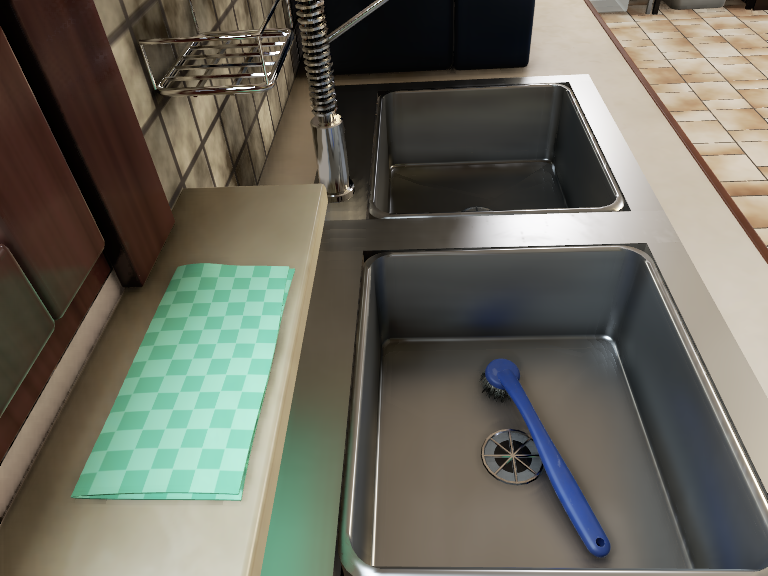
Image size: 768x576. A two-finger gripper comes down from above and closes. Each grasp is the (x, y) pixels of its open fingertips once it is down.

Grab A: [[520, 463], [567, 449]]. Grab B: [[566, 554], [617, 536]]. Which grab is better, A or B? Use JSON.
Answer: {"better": "A", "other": "off_balance"}

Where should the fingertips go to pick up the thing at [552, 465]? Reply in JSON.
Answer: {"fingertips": [[526, 459], [558, 447]]}

